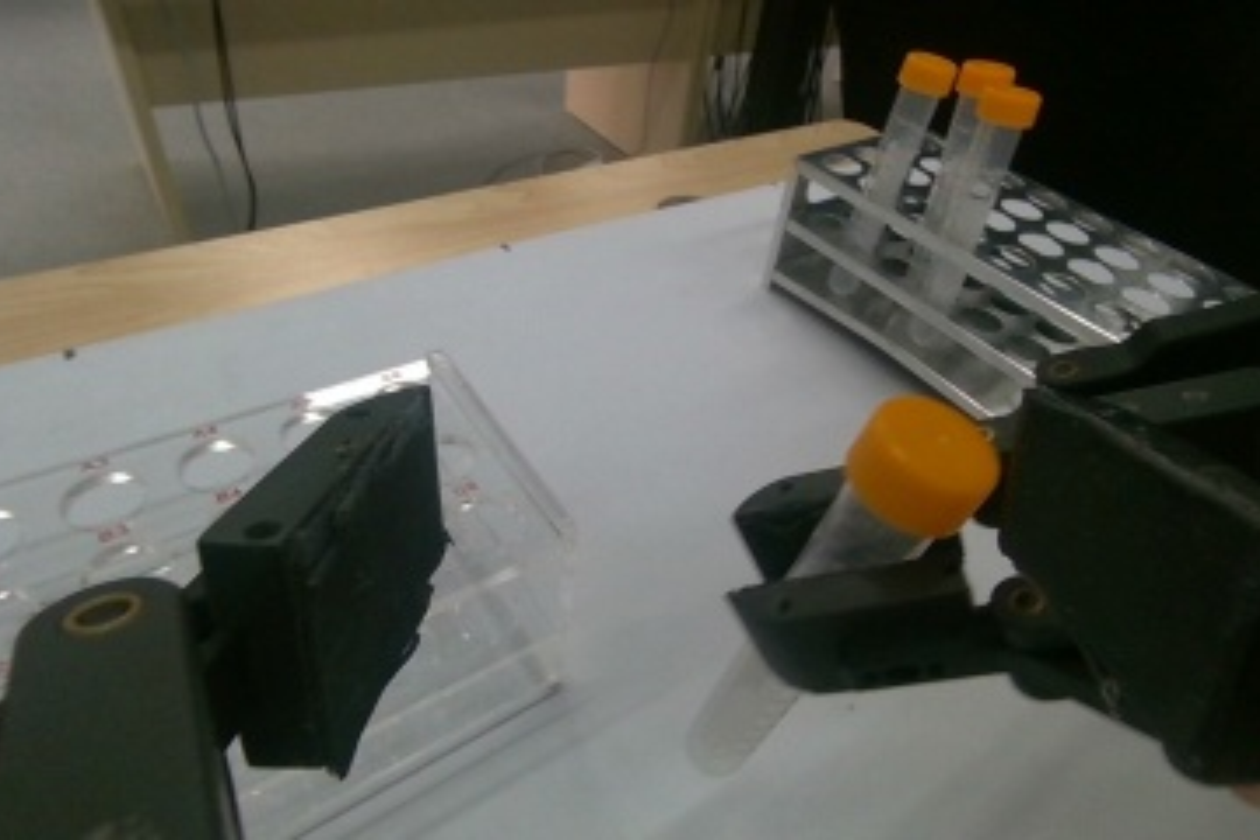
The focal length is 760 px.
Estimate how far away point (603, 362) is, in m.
0.34
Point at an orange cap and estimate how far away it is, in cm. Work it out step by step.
Pixel: (918, 463)
Endpoints: (867, 430), (977, 504)
Apparent size = sqrt((977 - 867)^2 + (504 - 430)^2) = 133 px
True size ≈ 1.9 cm
Depth = focal length * true size / apparent size = 760 * 1.9 / 133 = 10.9 cm
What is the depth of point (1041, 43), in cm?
110.5
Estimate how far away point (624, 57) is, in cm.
164.9
